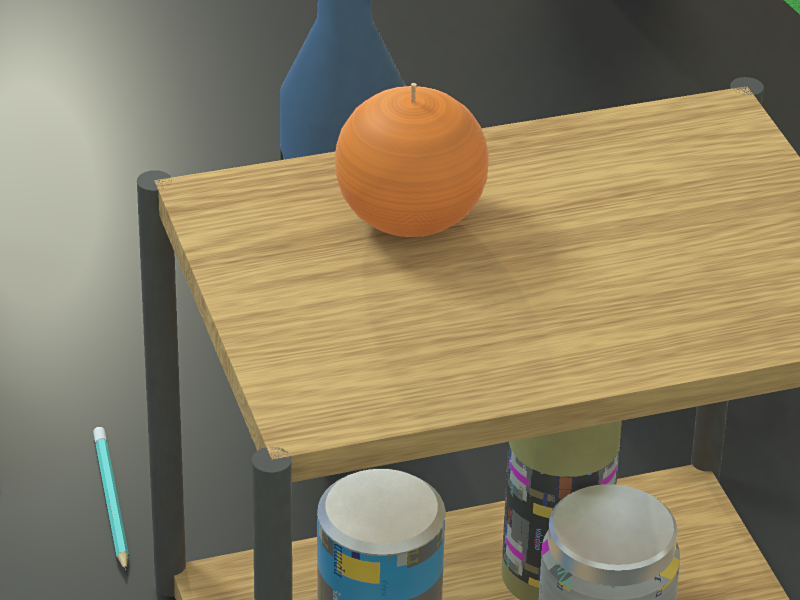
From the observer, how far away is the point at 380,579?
1456 millimetres

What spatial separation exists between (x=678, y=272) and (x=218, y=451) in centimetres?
41.5

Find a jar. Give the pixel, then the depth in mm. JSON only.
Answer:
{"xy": [610, 547], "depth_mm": 1488}

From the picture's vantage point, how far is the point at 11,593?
161.2 centimetres

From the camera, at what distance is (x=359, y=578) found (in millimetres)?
1458

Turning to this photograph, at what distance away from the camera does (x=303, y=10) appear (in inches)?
83.41

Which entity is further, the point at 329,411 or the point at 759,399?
the point at 759,399

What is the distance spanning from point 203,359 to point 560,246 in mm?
429

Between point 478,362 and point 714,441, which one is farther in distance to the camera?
point 714,441

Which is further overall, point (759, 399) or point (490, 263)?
point (759, 399)

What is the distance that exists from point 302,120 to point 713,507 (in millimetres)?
328

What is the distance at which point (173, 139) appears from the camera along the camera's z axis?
6.494 feet

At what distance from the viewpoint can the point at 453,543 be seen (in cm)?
162.9

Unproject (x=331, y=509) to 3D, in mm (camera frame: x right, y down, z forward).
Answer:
(-35, 108, 1466)

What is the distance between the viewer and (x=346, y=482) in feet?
4.867

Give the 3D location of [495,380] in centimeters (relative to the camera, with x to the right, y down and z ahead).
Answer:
(4.4, 3.7, 132.6)

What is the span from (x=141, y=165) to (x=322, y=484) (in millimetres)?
355

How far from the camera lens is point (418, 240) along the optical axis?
4.637 ft
